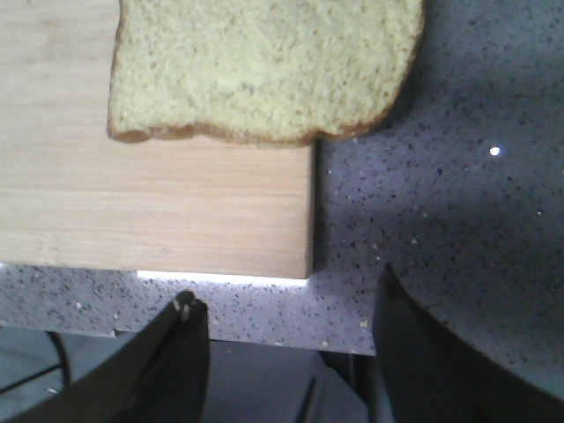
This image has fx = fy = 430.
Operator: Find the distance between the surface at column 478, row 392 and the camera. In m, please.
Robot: 0.067
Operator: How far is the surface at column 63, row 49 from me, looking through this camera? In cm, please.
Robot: 23.8
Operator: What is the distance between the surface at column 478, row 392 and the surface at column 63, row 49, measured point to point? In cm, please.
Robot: 25.2
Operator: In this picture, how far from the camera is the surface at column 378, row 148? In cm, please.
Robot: 22.1
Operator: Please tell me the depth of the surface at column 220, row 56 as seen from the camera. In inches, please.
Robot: 8.0
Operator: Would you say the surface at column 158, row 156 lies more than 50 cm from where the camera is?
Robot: no
